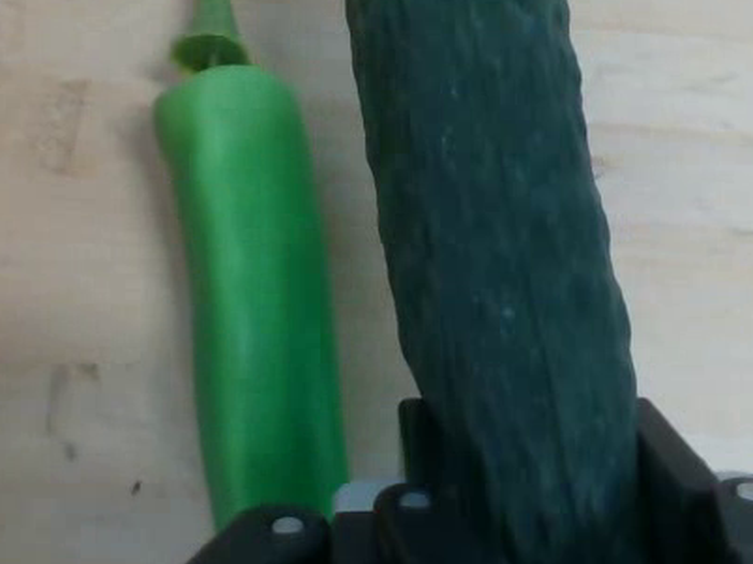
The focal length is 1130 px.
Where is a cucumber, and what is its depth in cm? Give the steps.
Location: (493, 229)
Endpoints: (391, 279), (608, 238)
Size in the image = √((608 - 391)² + (279 - 238)²) = 221 px
Actual size ≈ 3.3 cm
Distance = focal length × actual size / size in the image = 1130 × 3.3 / 221 = 16.9 cm
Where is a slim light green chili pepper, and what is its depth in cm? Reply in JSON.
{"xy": [227, 126], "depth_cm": 22.8}
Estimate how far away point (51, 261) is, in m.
0.248
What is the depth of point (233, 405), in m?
0.217
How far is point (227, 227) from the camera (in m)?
0.223
